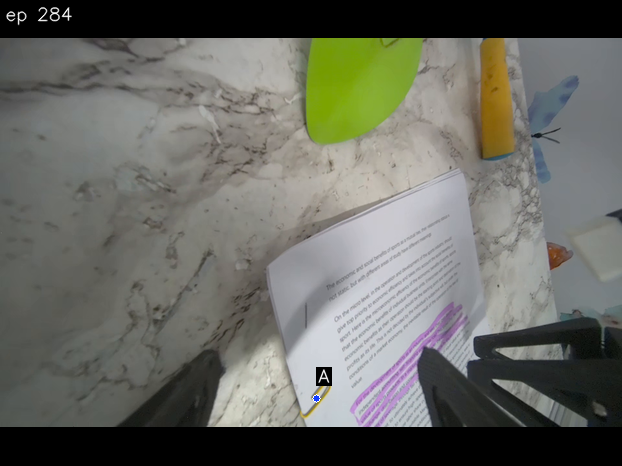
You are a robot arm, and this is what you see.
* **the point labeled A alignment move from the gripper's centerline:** right: 0.001 m and down: 0.046 m
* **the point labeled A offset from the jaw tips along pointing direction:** 0.010 m
